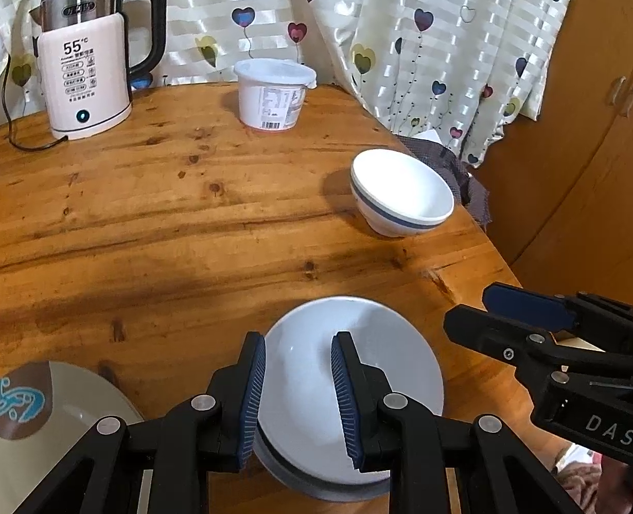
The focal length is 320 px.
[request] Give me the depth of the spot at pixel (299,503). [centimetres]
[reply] 15.7 centimetres.
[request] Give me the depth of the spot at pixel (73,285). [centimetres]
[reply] 21.3 centimetres.
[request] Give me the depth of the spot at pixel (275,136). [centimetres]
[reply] 42.3 centimetres.
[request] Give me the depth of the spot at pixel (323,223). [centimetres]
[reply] 32.6 centimetres.
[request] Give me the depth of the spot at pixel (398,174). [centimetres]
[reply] 33.9 centimetres.
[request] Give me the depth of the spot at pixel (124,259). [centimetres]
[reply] 24.3 centimetres.
